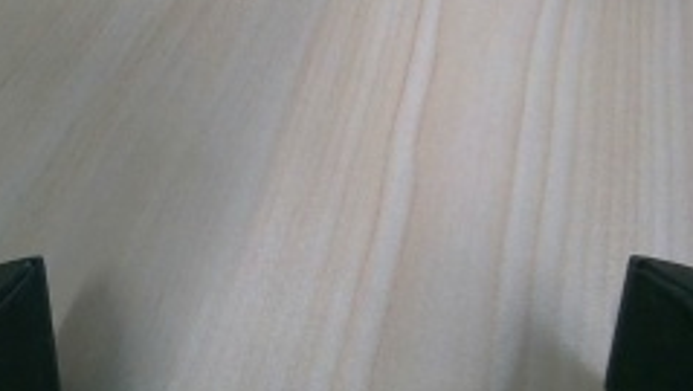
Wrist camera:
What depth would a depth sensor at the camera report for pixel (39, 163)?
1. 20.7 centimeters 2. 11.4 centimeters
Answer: 2.
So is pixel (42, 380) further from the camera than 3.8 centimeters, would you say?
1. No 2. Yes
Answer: 2.
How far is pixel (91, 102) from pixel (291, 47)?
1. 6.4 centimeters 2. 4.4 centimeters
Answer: 2.
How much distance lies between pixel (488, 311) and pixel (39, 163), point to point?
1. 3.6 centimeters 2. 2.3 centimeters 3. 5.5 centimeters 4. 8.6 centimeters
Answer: 4.
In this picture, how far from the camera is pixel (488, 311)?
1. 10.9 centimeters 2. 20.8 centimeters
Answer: 1.
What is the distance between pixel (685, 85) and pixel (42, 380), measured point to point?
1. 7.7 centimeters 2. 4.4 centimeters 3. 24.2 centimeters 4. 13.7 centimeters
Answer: 4.
